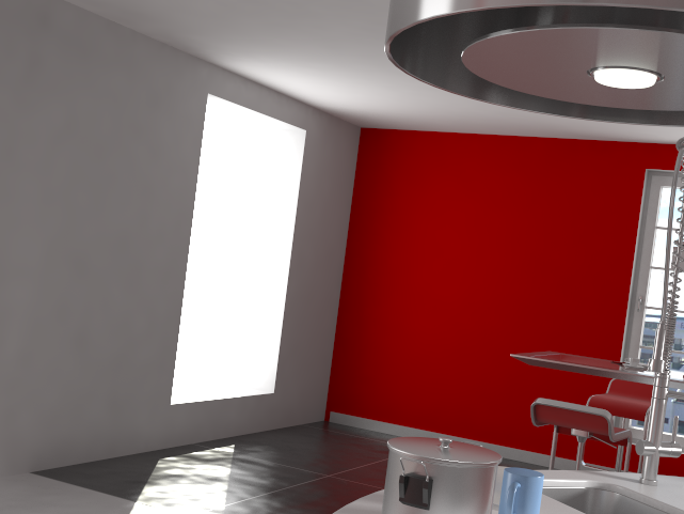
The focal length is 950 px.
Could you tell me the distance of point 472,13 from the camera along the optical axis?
151 centimetres

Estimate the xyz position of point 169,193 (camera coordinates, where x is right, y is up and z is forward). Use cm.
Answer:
(-111, 40, 618)

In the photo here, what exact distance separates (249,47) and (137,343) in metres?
1.97

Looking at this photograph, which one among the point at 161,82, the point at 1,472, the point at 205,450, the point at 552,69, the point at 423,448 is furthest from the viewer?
the point at 205,450

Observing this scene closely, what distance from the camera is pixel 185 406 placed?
655cm

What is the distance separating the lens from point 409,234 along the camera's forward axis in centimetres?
808

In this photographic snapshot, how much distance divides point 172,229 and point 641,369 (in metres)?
3.08

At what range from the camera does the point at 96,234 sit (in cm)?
564

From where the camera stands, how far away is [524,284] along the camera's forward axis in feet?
24.8

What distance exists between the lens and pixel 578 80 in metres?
1.32

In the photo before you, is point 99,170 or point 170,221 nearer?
point 99,170

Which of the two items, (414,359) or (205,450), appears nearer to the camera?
(205,450)

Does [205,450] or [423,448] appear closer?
[423,448]

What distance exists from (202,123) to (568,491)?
451cm

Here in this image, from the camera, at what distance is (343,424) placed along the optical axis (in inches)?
324

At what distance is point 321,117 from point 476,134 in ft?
4.22

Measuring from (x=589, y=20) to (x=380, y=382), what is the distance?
7.11m

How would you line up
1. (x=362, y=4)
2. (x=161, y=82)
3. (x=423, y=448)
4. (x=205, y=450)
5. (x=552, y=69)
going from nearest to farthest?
(x=552, y=69)
(x=423, y=448)
(x=362, y=4)
(x=161, y=82)
(x=205, y=450)

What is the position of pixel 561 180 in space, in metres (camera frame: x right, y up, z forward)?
(1.75, 0.61, 7.48)

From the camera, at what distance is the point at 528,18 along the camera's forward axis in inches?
47.6

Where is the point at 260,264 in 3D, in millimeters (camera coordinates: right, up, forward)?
(-652, -63, 7687)

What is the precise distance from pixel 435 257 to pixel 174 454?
2.86m

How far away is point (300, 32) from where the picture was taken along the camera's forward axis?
5.24 meters
